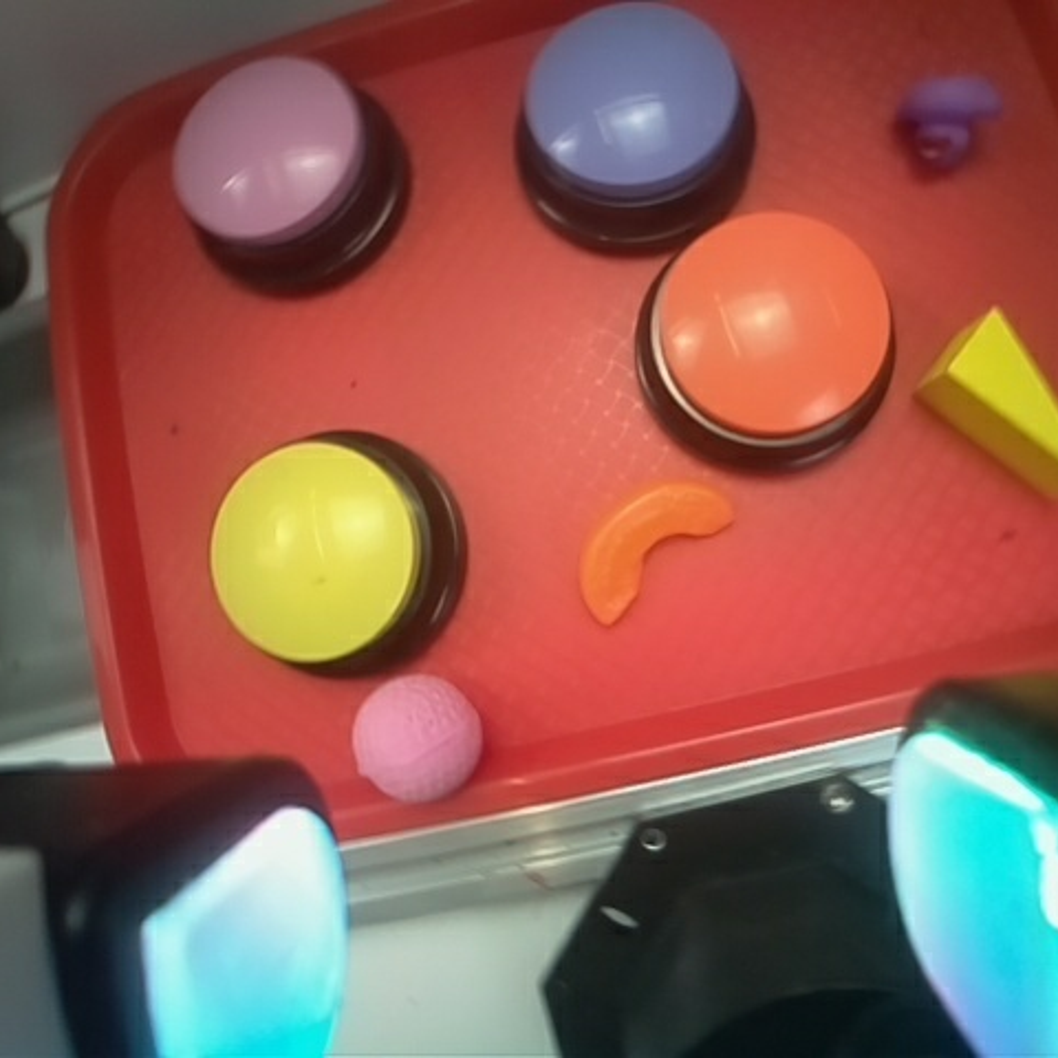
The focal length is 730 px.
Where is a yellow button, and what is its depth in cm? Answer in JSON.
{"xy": [314, 549], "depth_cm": 22.6}
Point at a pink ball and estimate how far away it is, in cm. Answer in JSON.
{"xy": [417, 737], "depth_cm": 22.3}
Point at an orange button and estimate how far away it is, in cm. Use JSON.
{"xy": [770, 325], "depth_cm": 22.9}
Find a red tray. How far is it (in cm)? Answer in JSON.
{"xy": [882, 571], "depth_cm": 24.9}
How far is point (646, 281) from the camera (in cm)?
26.3
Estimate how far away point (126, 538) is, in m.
0.26
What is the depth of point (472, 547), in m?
0.26
